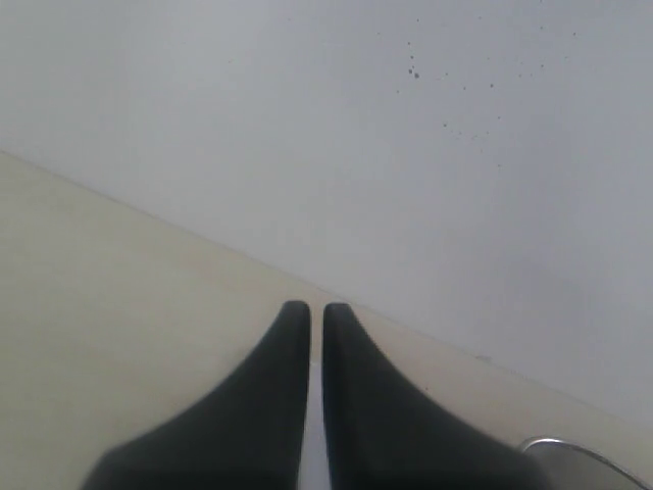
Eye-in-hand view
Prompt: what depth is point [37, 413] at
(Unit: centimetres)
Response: 33.2 cm or so.

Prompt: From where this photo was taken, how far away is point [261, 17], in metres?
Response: Depth: 0.533 m.

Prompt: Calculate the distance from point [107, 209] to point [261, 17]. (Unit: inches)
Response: Somewhere around 11.4 in.

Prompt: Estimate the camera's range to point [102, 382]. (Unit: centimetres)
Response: Close to 37.9 cm.

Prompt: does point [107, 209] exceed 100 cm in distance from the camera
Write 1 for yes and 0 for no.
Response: 0

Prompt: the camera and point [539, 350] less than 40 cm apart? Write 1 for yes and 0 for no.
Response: 0

